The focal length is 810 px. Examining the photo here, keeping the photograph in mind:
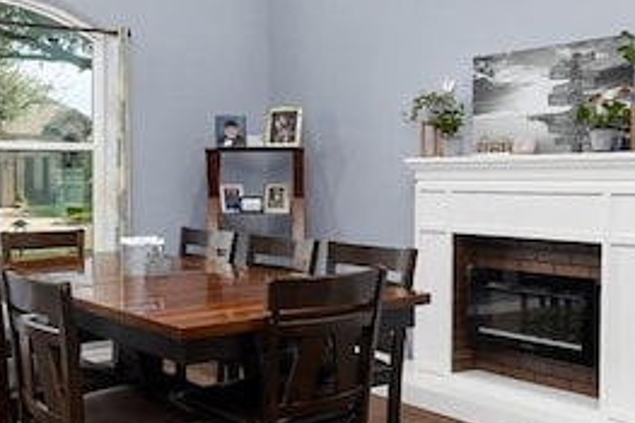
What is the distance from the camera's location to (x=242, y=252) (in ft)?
13.3

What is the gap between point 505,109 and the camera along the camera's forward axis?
14.8 feet

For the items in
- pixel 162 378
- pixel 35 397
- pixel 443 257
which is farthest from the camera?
pixel 443 257

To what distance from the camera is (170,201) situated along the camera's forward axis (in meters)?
5.47

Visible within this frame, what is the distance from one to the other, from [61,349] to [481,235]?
290 cm

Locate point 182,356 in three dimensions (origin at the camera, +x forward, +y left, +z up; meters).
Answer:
(2.15, 0.37, -0.39)

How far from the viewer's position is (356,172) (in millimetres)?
5378

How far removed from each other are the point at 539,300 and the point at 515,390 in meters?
0.47

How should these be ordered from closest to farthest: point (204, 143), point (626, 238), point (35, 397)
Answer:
point (35, 397) → point (626, 238) → point (204, 143)

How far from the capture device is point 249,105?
591cm

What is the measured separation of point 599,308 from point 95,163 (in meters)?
3.10

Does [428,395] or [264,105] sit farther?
[264,105]

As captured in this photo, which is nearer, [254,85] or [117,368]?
[117,368]

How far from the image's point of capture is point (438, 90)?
4889mm

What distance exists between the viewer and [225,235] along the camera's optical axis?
381cm

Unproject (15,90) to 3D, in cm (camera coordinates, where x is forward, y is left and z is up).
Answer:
(483, 189, 76)

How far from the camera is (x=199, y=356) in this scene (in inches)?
86.4

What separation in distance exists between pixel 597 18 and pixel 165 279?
99.3 inches

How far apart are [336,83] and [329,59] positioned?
0.61 feet

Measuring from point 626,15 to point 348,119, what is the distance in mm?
1864

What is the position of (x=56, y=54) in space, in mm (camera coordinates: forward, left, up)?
(5022, 1688, 1018)

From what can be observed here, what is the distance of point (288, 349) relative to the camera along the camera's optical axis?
2449 mm

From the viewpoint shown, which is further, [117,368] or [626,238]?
[626,238]
